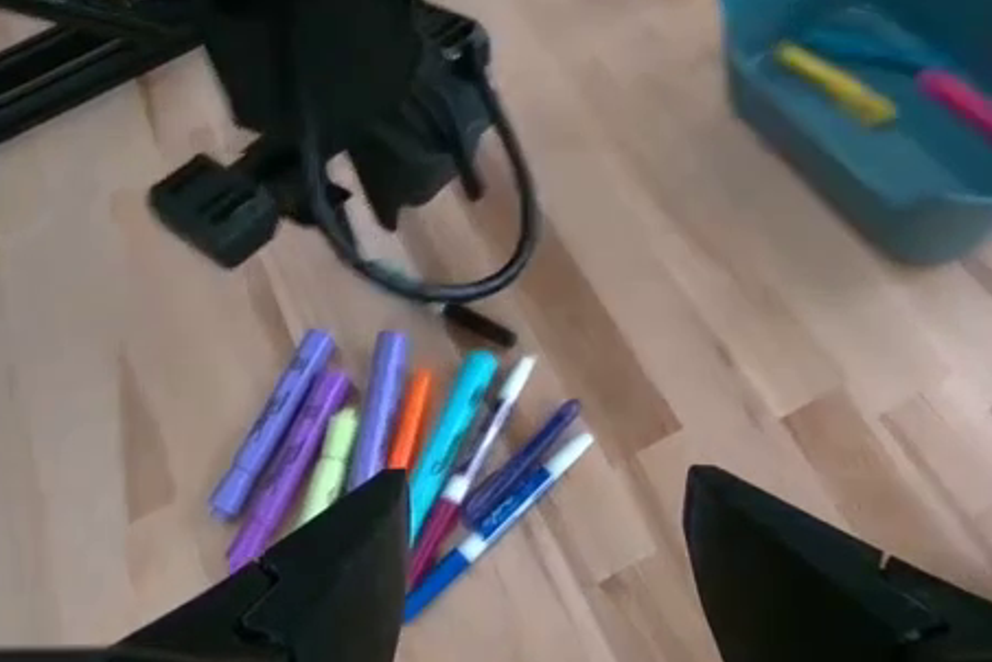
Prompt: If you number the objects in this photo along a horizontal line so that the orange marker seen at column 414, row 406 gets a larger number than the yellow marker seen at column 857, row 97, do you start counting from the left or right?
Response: right

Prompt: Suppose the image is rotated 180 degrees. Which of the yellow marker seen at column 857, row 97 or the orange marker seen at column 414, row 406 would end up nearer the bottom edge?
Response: the yellow marker

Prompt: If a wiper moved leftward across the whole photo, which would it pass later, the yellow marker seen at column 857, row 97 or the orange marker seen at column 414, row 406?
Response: the orange marker

